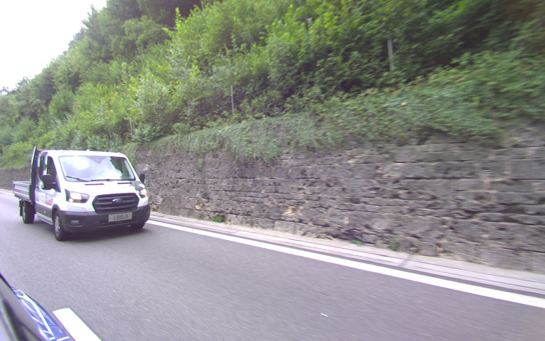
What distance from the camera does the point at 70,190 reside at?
756cm

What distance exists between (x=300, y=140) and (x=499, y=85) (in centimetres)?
392

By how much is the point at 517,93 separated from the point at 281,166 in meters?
4.70

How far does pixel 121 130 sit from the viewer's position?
15.6 m

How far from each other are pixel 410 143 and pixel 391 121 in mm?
648

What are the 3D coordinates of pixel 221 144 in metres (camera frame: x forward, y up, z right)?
(9.17, 0.81, -1.63)

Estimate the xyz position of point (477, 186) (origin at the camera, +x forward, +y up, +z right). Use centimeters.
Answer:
(466, -26, 327)

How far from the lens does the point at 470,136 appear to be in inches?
194

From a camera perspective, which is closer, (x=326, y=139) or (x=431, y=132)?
(x=431, y=132)

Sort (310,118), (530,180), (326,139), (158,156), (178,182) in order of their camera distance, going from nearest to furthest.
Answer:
(530,180)
(326,139)
(310,118)
(178,182)
(158,156)

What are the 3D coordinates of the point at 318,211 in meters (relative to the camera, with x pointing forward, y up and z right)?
(6.39, -0.89, 1.01)

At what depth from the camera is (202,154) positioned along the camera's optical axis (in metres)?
9.76

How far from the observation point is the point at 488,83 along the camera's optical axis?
4.89 meters

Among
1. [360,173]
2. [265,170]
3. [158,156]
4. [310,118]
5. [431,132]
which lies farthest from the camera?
[158,156]

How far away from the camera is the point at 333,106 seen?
684cm

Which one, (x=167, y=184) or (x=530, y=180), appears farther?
(x=167, y=184)

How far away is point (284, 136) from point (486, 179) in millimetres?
4356

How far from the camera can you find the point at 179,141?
35.6 feet

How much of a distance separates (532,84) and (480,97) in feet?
2.11

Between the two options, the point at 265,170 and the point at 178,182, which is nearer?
the point at 265,170

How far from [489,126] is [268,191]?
4.66 m

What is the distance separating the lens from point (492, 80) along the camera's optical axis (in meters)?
4.88

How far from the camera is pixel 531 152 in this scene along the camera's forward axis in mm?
4371
